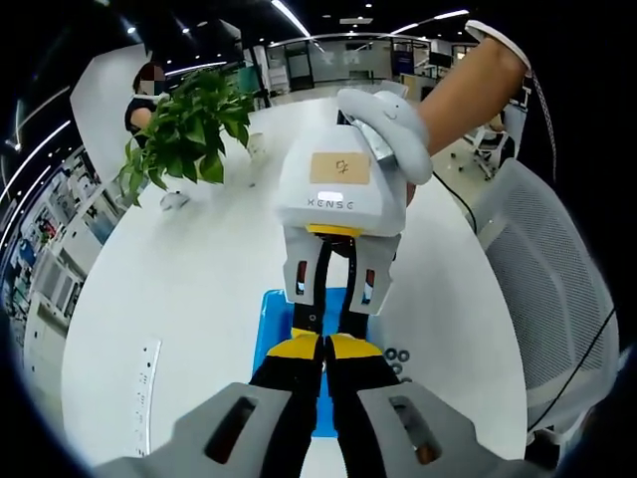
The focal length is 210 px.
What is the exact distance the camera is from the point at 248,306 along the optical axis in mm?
294

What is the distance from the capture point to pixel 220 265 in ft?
1.166

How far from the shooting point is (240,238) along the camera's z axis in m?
0.396

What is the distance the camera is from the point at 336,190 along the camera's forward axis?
0.276 feet

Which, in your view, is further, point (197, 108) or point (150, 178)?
point (150, 178)

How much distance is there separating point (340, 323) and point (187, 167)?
42.2cm

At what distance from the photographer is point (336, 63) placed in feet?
14.325

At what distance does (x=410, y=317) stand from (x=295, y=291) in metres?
0.176

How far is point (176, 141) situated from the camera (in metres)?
0.326

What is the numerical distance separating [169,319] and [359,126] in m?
0.401

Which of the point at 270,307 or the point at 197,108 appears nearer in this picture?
the point at 270,307

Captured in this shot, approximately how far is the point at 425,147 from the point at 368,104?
0.033 meters

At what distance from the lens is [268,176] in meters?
0.547

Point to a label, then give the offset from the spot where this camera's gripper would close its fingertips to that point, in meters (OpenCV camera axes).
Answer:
[339, 168], offset (0.004, -0.089, -0.031)

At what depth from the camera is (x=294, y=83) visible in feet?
15.950

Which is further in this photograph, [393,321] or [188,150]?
[188,150]

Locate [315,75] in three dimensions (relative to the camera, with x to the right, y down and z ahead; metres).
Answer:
(-0.200, -4.765, 4.695)

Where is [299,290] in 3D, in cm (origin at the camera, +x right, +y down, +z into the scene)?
(-1.8, 4.0, 16.4)
